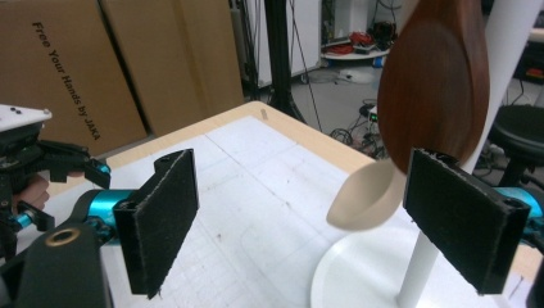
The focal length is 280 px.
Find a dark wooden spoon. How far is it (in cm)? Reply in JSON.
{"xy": [433, 93], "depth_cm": 14.5}
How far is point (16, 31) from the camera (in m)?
1.380
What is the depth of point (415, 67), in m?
0.151
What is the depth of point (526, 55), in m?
2.251
